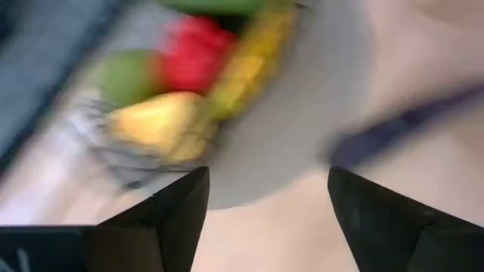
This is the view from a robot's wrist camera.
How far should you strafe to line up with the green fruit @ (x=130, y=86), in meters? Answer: left: 0.13m
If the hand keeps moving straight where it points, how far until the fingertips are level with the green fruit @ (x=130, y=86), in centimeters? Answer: 16cm
